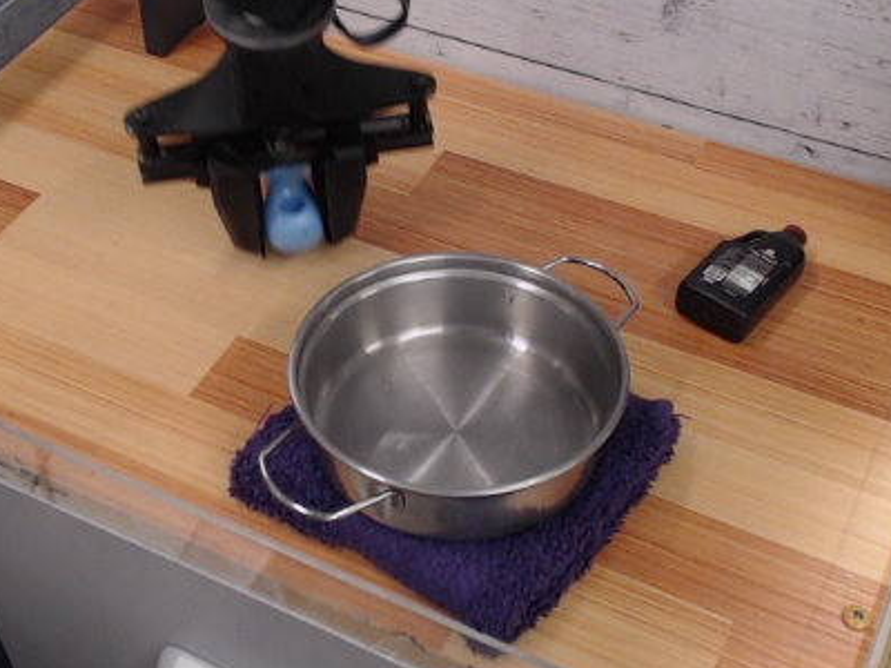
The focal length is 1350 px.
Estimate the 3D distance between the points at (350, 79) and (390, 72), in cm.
1.4
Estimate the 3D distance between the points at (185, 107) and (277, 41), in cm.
5.8
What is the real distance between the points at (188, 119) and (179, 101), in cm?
0.9
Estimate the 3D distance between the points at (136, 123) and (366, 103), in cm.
7.6
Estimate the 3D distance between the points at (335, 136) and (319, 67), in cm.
4.1
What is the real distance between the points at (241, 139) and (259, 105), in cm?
3.1
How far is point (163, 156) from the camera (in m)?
0.46
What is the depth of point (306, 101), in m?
0.44
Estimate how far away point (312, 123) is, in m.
0.45
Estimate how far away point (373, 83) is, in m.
0.46
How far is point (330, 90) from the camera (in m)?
0.45
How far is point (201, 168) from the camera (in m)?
0.47
